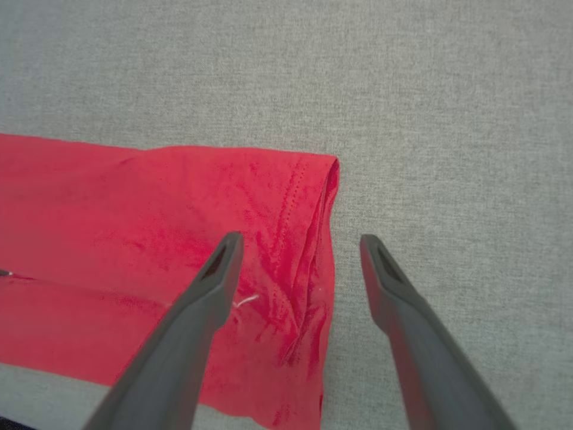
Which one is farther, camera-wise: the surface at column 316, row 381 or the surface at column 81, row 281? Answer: surface at column 81, row 281
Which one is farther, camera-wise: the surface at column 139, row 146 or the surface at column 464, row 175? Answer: surface at column 139, row 146
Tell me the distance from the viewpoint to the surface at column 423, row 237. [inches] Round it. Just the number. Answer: 6
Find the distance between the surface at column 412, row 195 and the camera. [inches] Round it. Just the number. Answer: 6
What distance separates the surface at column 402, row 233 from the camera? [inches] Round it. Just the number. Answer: 6
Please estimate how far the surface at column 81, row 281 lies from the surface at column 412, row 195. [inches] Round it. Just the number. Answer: 8
